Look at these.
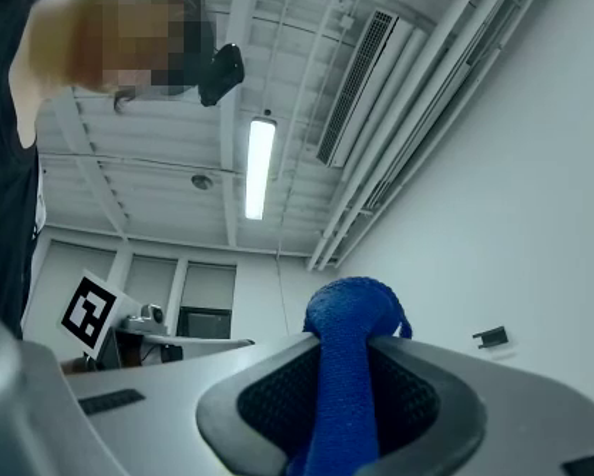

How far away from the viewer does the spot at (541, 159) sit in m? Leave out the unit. 0.61
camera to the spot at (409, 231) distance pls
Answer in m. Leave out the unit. 1.74
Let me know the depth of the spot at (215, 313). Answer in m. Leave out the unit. 2.98
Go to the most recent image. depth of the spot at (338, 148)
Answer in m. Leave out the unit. 1.68
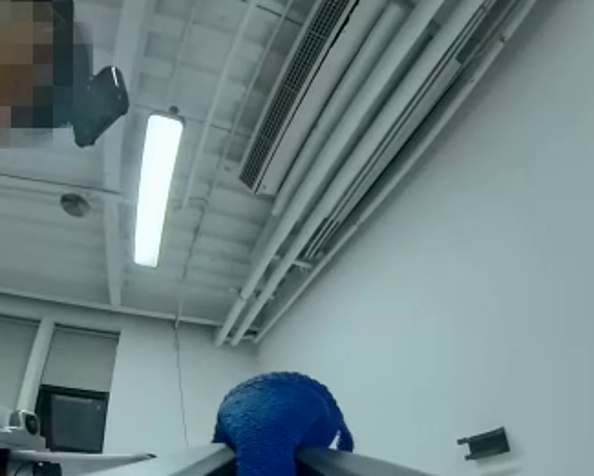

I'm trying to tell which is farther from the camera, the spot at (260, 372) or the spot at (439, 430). spot at (260, 372)
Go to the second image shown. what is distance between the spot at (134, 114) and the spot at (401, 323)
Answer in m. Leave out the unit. 1.98
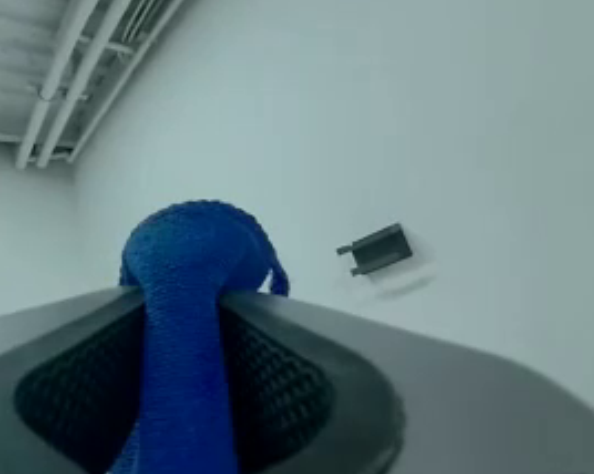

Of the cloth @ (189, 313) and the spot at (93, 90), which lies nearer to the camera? cloth @ (189, 313)
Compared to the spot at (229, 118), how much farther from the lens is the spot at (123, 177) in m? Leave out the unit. 0.59
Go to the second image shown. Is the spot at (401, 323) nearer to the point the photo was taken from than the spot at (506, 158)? No
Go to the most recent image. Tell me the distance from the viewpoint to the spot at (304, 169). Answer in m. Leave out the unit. 1.15
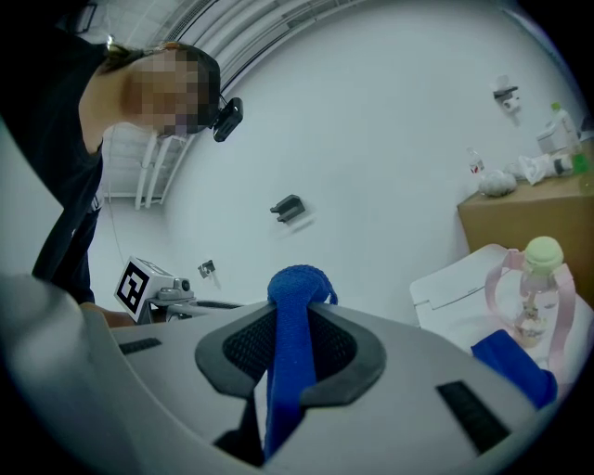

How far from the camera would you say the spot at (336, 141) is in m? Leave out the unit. 0.68
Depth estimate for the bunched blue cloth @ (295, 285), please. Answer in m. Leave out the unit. 0.10
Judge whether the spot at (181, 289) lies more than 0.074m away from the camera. Yes
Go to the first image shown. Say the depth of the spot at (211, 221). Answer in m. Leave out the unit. 2.94
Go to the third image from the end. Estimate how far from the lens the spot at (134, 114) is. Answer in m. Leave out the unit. 1.53
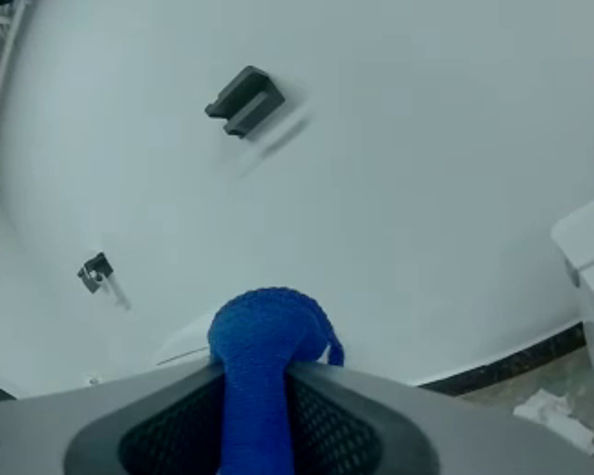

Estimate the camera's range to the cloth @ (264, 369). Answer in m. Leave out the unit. 0.10
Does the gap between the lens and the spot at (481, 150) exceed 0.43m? Yes
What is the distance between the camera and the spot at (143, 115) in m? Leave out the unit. 0.82
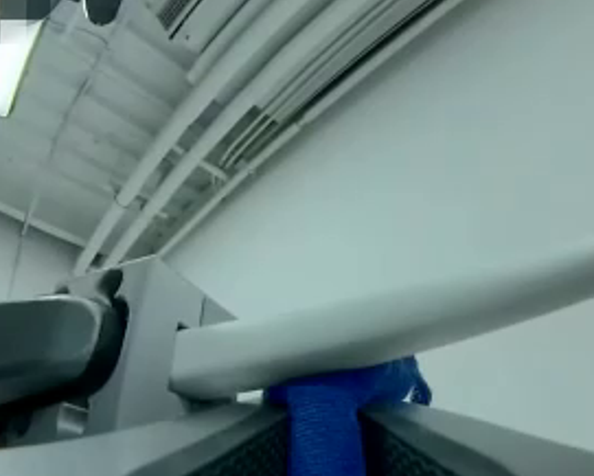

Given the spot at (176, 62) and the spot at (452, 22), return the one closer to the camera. spot at (452, 22)
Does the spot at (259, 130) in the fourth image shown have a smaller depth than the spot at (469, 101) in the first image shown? Yes
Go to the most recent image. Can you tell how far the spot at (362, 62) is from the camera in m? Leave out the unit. 1.38
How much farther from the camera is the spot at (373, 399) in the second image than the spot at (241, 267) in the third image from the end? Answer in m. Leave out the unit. 0.24
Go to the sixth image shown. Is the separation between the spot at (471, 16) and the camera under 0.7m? No
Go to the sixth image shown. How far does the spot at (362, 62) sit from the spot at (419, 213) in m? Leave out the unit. 0.85
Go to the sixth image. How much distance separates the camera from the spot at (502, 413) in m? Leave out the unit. 0.59
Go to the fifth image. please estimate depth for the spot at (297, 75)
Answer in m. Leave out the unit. 0.63
